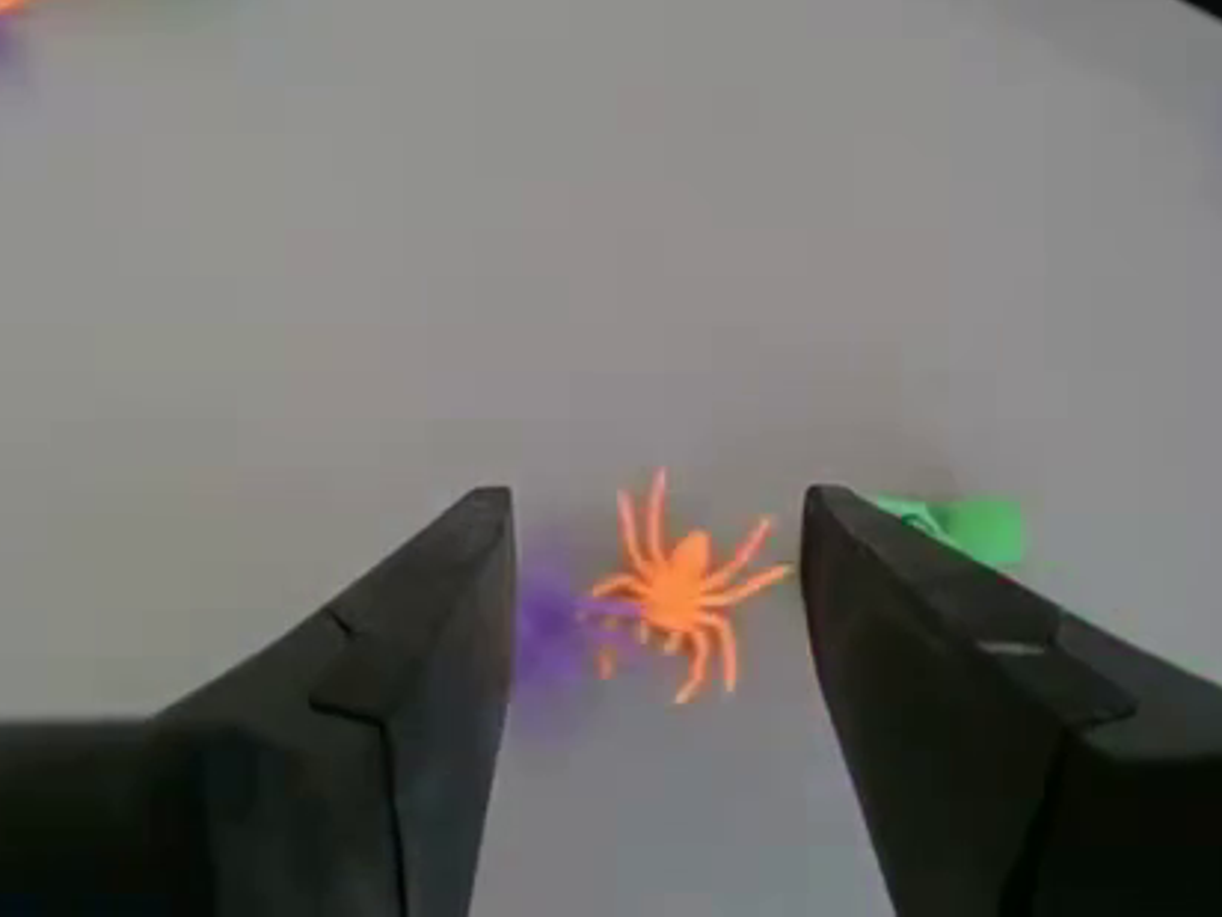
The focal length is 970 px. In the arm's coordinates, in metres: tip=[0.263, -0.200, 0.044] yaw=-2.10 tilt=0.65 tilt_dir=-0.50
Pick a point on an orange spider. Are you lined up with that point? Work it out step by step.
Orange spider: at (671, 586)
Spot straight below the gripper: (640, 576)
Offset right in the picture ≈ 0.005 m
Offset up in the picture ≈ -0.002 m
Picture right, in the arm's axes = (cos(yaw), sin(yaw)) = (cos(-2.10), sin(-2.10)) = (-0.505, -0.863)
Picture up, in the arm's axes = (-sin(yaw), cos(yaw)) = (0.863, -0.505)
Move = offset right * picture right + offset up * picture up = 0.005 * (-0.505, -0.863) + (-0.002) * (0.863, -0.505) = (-0.004, -0.003) m
New position = tip + move = (0.263, -0.200) + (-0.004, -0.003) = (0.259, -0.203) m
Length of the move = sqrt((-0.004)^2 + (-0.003)^2) = 0.005 m
Lined up (within 0.02 m)? 0.005 < 0.02, so yes
